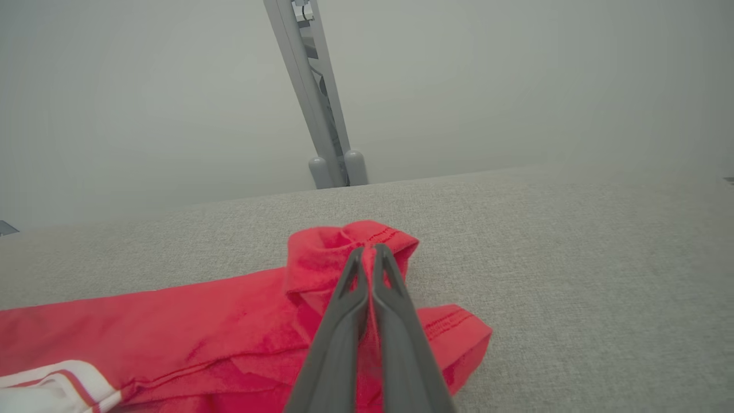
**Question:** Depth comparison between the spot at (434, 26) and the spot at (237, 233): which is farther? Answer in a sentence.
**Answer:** The spot at (434, 26) is deeper.

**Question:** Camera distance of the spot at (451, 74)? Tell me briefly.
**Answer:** Depth: 43.7 centimetres.

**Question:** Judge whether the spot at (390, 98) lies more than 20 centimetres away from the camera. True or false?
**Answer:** True.

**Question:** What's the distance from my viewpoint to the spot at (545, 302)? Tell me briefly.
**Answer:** Approximately 18.2 centimetres.

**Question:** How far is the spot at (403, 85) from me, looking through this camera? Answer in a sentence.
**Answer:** Its depth is about 45.3 centimetres.

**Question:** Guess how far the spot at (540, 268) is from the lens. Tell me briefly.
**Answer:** 19.9 centimetres.

